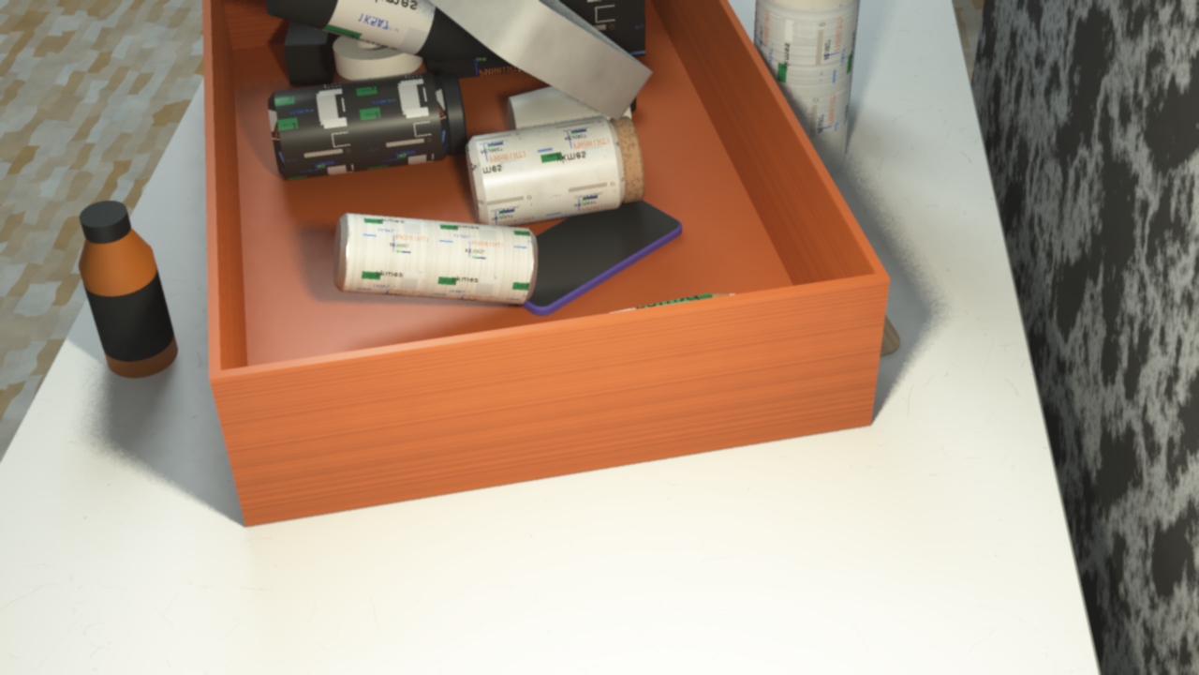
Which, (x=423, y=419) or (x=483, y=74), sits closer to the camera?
(x=423, y=419)

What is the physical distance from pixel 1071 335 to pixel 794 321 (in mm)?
324

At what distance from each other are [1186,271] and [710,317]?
27.3 centimetres

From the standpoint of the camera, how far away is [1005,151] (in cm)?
141.0

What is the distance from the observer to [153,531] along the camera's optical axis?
927 mm

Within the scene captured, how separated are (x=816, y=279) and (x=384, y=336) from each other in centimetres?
30.1

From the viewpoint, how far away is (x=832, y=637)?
0.855 meters

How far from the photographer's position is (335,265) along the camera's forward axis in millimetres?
1028

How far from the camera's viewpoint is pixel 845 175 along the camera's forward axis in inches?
47.49

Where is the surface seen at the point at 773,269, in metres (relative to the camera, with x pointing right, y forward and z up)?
(0.127, 1.107, 0.049)

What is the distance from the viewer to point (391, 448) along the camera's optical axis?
910 millimetres

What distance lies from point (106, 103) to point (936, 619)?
91.60 inches

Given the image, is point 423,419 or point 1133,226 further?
point 1133,226

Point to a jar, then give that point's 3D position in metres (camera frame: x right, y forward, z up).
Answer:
(367,125), at (-0.178, 1.168, 0.163)

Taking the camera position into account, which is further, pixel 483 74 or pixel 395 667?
pixel 483 74

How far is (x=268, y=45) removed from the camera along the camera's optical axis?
1375mm

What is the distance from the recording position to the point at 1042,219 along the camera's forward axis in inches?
49.08

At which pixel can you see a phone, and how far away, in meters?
[595,251], 1.114 meters

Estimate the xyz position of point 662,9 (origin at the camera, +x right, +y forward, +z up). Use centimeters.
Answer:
(5.8, 138.1, 29.8)
